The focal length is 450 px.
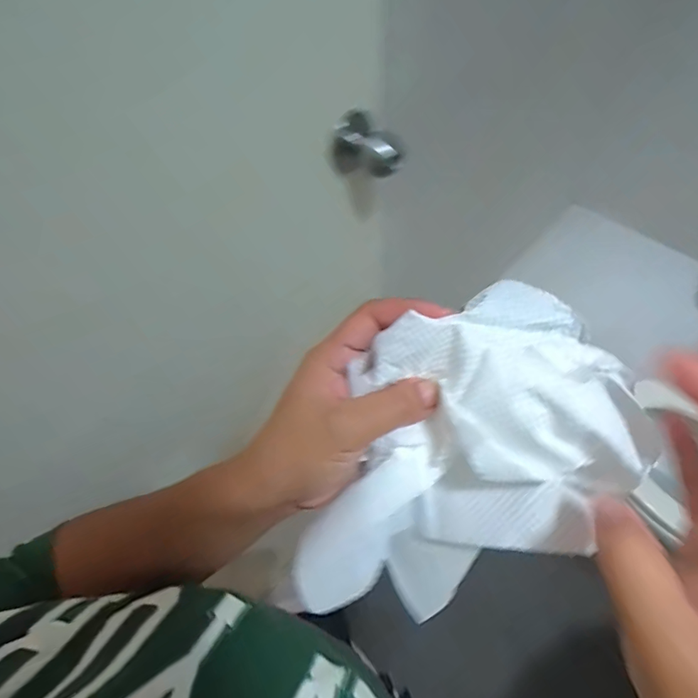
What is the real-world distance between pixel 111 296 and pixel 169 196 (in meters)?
0.13

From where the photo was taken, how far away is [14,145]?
0.21m

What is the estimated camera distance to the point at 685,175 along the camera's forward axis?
64.00 inches

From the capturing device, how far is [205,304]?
0.50m

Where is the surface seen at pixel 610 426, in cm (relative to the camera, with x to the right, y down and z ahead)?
(10.5, 3.1, 17.7)

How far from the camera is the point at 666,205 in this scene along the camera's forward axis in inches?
66.84

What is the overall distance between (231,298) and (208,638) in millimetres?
345

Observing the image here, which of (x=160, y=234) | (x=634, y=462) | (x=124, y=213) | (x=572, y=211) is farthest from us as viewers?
(x=572, y=211)

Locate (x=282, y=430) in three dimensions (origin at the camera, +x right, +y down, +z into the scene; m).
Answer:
(-0.033, 0.041, 0.236)

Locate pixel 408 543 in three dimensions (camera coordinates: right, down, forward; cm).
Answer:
(3.5, 11.2, 26.6)

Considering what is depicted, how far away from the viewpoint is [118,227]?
340 mm

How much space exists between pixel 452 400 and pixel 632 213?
1985mm

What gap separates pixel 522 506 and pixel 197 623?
168 millimetres

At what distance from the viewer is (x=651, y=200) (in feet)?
5.62

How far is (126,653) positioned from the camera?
0.22 metres

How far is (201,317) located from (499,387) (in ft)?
1.28

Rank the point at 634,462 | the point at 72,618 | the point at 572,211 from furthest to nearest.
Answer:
1. the point at 572,211
2. the point at 72,618
3. the point at 634,462

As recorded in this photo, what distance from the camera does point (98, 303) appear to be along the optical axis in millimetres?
415

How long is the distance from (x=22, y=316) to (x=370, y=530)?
34.2 cm

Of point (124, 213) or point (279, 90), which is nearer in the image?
point (124, 213)

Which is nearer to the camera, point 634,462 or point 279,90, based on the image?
point 634,462

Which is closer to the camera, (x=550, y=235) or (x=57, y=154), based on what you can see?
(x=57, y=154)

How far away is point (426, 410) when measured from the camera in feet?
0.75
